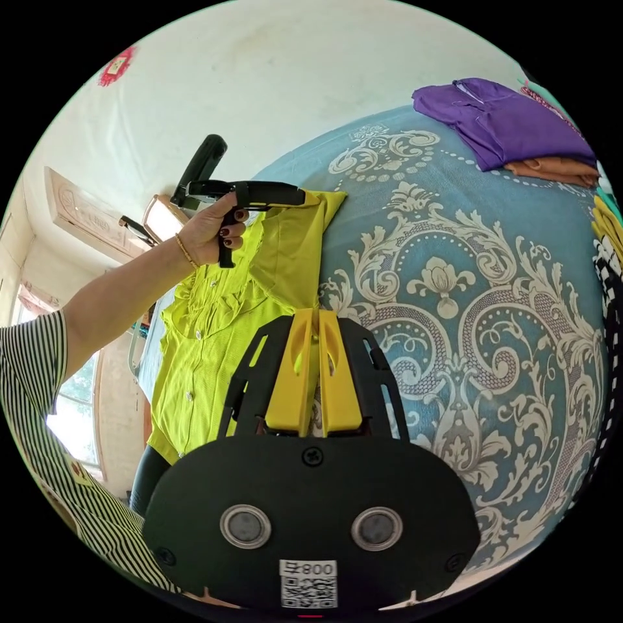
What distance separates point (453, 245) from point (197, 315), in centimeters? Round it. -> 65cm
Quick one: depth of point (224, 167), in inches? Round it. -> I'd say 30in.
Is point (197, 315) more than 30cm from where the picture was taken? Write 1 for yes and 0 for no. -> 1
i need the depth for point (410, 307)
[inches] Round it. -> 8in or so.
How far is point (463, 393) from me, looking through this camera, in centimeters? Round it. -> 13cm.
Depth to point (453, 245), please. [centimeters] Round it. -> Depth: 18cm.
